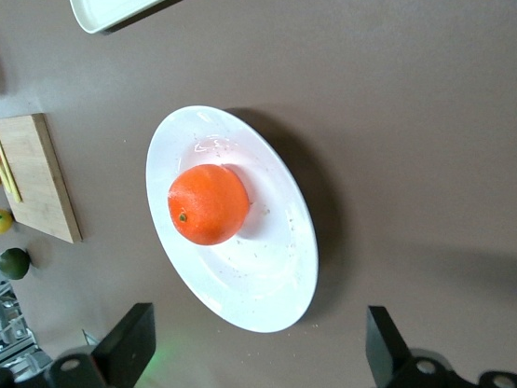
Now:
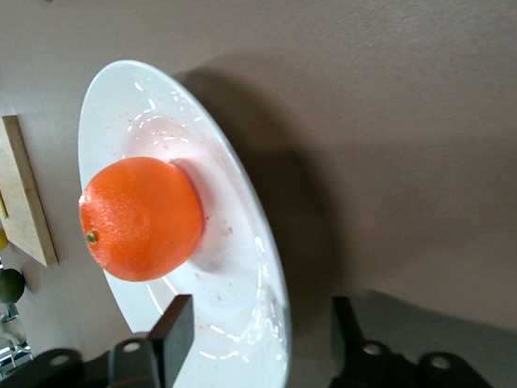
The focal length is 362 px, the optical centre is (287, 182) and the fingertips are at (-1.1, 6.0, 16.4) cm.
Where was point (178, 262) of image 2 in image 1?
[235, 232]
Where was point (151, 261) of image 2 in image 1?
[223, 232]
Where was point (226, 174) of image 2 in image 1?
[268, 176]
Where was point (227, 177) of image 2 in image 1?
[268, 178]
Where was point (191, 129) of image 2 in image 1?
[242, 146]
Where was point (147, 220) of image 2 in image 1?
[222, 206]
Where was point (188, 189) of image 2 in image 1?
[239, 185]
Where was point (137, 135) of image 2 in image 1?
[197, 147]
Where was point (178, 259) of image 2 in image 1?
[235, 230]
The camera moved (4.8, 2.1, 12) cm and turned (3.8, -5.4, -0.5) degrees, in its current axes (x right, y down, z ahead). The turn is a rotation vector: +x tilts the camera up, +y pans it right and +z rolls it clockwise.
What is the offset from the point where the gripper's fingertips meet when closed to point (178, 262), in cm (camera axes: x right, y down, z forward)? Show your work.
Match in image 1: (235, 232)
Lens distortion: small
With the camera's turn undone = (235, 232) rotated by (-3.8, 5.4, 0.5) degrees = (269, 256)
Parallax in x = 269 - 178 = 91 px
Pixels from centre = 269 - 287 = -18 px
Depth = (focal length · move right - pixels from centre · move ahead) / parallax = (362 · 4.8 - (-18) · 12) / 91 = (1737.6 - (-216)) / 91 = 1953.6 / 91 = 21.5 cm
Right of the camera = (x - centre x) · depth / focal length = (178 - 287) · 21.5 / 362 = -6.5 cm
Down from the camera = (y - centre y) · depth / focal length = (262 - 182) · 21.5 / 362 = 4.8 cm
From the fingertips = (right, down, depth) - fingertips = (-6.5, 4.8, 21.5) - (-1.1, 6.0, 16.4) = (-5.4, -1.2, 5.1) cm
Between the fingers? no
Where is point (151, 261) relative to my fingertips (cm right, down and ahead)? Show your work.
Match in image 1: (223, 232)
Lens distortion: small
With the camera's turn undone = (223, 232) rotated by (-3.8, 5.4, 0.5) degrees = (257, 256)
Parallax in x = 257 - 151 = 106 px
Pixels from centre = 257 - 287 = -30 px
Depth = (focal length · move right - pixels from centre · move ahead) / parallax = (362 · 4.8 - (-30) · 12) / 106 = (1737.6 - (-360)) / 106 = 2097.6 / 106 = 19.8 cm
Right of the camera = (x - centre x) · depth / focal length = (151 - 287) · 19.8 / 362 = -7.4 cm
Down from the camera = (y - centre y) · depth / focal length = (261 - 182) · 19.8 / 362 = 4.3 cm
From the fingertips = (right, down, depth) - fingertips = (-7.4, 4.3, 19.8) - (-1.1, 6.0, 16.4) = (-6.3, -1.7, 3.4) cm
Between the fingers? no
